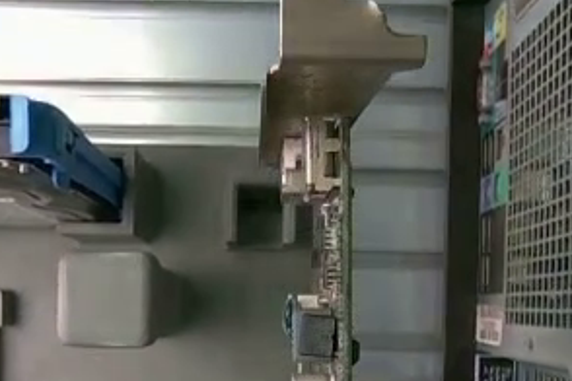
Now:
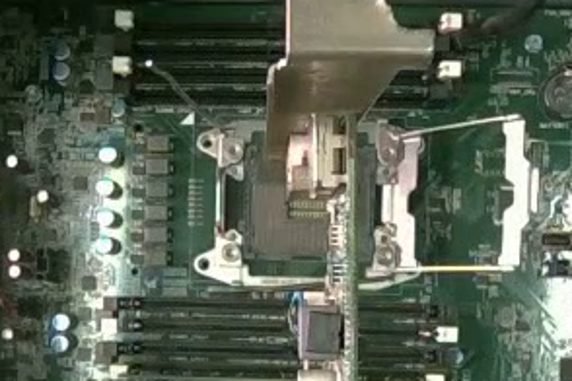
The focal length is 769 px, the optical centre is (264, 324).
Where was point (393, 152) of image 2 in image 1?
out of view
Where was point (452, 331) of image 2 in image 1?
out of view
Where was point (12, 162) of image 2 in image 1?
hidden
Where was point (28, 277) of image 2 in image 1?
hidden
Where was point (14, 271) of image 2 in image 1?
hidden
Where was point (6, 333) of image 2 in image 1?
hidden
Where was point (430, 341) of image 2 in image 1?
out of view
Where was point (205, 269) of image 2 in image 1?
out of view
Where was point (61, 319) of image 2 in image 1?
out of view
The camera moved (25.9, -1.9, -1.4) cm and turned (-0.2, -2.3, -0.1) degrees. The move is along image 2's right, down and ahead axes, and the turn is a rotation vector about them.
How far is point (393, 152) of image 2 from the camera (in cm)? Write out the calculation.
Match in image 1: out of view, so can't triangulate
Depth by eye: about 34.1 cm
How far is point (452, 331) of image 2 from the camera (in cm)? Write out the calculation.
Match in image 1: out of view, so can't triangulate
Depth by eye: about 33.0 cm
